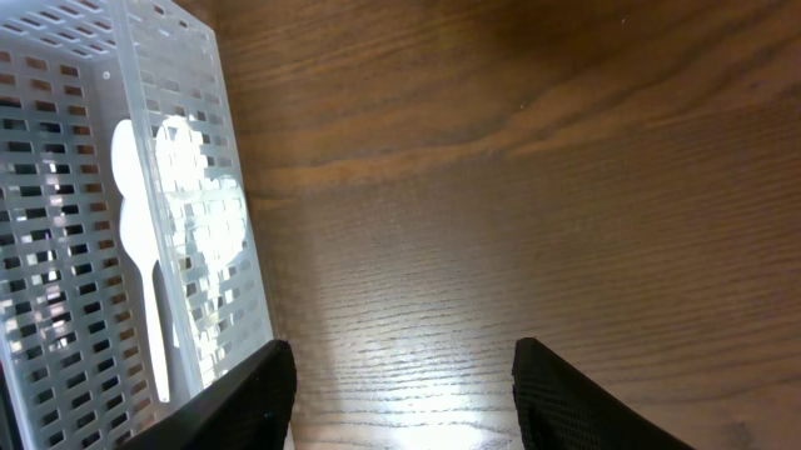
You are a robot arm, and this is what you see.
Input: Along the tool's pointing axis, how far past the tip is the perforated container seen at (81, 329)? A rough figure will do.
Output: 139mm
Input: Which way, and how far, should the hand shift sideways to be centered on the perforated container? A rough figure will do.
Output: left: 209mm
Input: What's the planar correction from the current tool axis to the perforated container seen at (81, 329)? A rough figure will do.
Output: left: 209mm / down: 103mm
